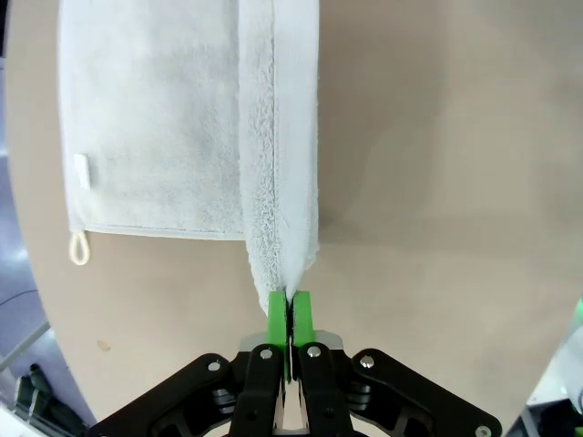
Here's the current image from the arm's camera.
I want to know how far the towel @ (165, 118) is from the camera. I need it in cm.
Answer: 22.7
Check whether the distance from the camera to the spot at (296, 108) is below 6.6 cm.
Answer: Nope
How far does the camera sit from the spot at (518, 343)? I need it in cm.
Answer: 24.2
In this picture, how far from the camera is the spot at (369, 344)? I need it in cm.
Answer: 26.5
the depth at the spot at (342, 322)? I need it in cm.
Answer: 26.1
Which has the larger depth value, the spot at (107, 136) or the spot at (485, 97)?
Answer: spot at (107, 136)
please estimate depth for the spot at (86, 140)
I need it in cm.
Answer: 24.3
